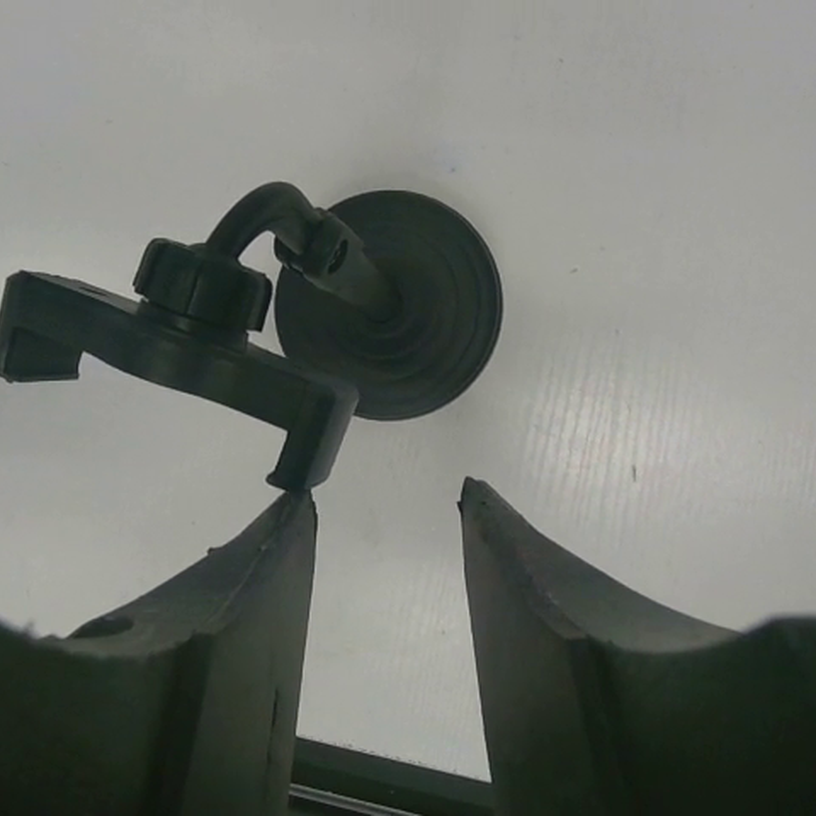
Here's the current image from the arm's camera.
- From the camera, how far is the small black clamp-topped phone stand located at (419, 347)?
- 31.3 cm
- Tell me the sideways offset of the small black clamp-topped phone stand relative to the end effector.
- 1.3 cm right
